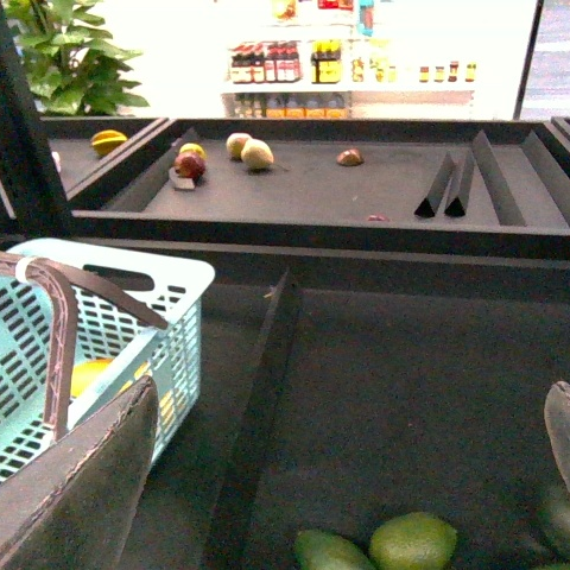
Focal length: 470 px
> Along the gripper's pointing direction, how far is the fingertip plane from the lemon at 416,540 in inches? Number only.
7.0
> Is the lemon at 416,540 leftward or rightward of the gripper?
right
